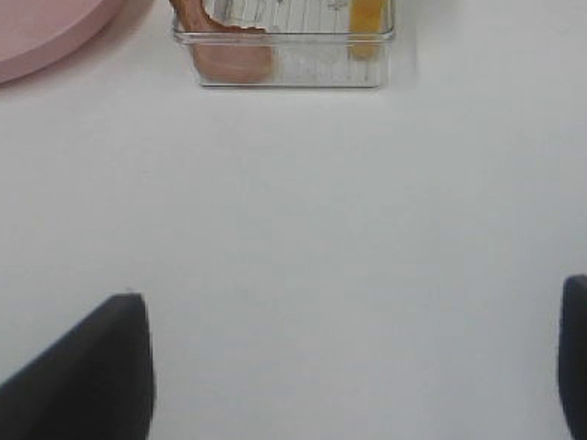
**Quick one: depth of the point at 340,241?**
40 centimetres

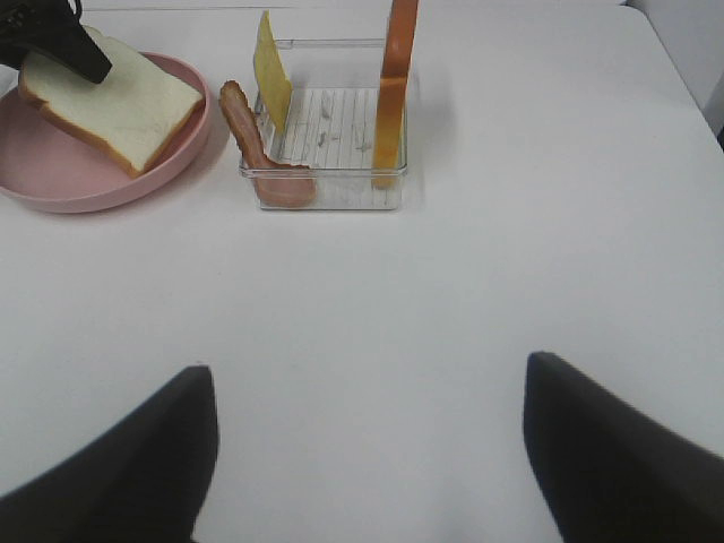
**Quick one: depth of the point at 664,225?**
45 centimetres

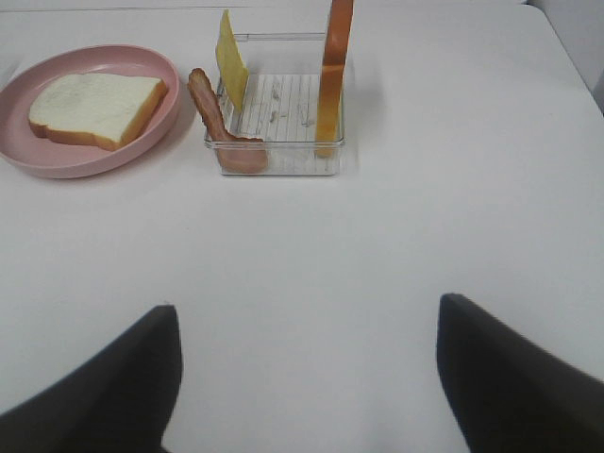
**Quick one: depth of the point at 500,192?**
45 centimetres

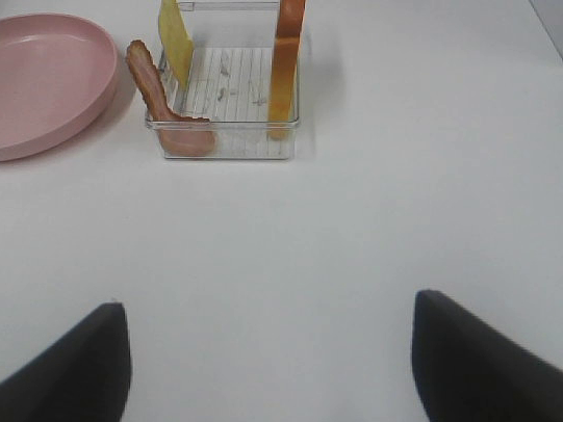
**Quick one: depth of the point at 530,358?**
9 centimetres

